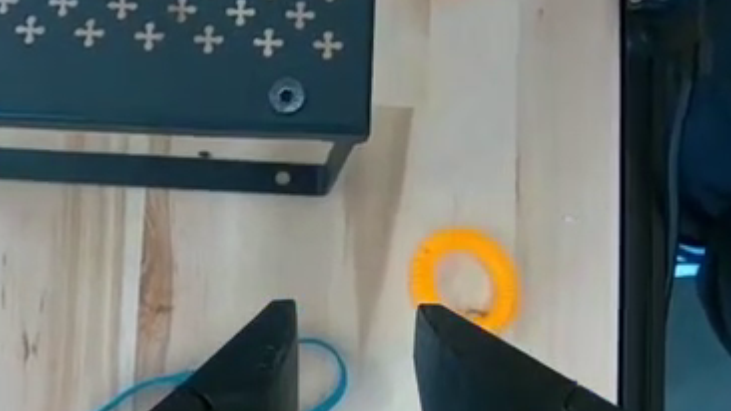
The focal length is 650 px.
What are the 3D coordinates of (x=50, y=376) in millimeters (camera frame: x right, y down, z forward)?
(-143, 78, 277)

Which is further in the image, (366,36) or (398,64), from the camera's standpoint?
(398,64)

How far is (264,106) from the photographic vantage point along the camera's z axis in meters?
0.166

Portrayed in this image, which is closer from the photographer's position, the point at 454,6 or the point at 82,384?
the point at 82,384

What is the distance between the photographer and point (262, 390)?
2.84 inches

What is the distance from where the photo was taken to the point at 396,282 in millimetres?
302

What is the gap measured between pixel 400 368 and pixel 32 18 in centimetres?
21.1

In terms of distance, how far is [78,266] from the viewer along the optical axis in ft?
0.930

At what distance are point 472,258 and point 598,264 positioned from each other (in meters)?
0.060

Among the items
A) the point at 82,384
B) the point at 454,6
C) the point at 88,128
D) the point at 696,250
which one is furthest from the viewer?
the point at 696,250

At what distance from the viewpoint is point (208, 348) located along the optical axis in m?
0.287

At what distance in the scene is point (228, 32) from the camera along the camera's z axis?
6.54 inches

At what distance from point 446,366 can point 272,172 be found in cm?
22.0

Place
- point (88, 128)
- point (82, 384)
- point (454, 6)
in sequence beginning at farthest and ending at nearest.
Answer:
point (454, 6)
point (82, 384)
point (88, 128)

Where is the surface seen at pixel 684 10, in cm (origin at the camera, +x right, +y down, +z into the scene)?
(13.8, -8.5, 30.1)

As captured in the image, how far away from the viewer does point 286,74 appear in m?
0.167

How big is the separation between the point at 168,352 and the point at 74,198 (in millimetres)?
83

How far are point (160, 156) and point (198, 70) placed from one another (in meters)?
0.139

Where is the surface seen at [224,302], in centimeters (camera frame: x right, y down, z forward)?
(-6.5, 4.4, 29.0)

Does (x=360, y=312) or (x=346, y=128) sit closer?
(x=346, y=128)

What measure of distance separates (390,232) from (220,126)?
0.498ft

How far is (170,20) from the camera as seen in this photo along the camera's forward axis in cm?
16.4

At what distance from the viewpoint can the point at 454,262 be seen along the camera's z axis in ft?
1.006
